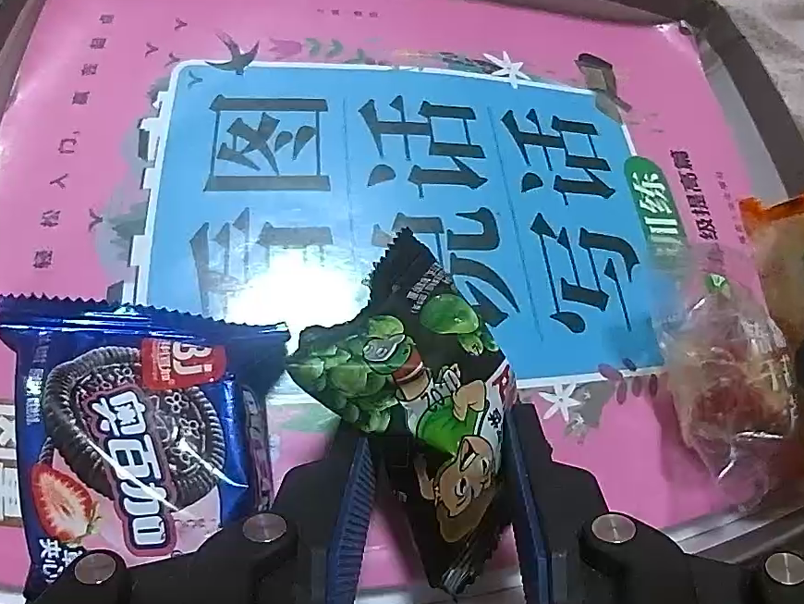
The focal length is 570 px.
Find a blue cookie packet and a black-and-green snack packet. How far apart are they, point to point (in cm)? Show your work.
Blue cookie packet: at (141, 416), depth ≈ 10.1 cm
Black-and-green snack packet: at (413, 371), depth ≈ 10.5 cm
Offset in the image plane ≈ 5.6 cm
Depth offset = 10.5 - 10.1 = 0.4 cm
Distance = √(offset in the image plane² + depth offset²) = √(5.6² + 0.4²) = 5.6 cm
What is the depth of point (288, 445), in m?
0.130
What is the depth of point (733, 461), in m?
0.142
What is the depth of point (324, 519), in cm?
8.2
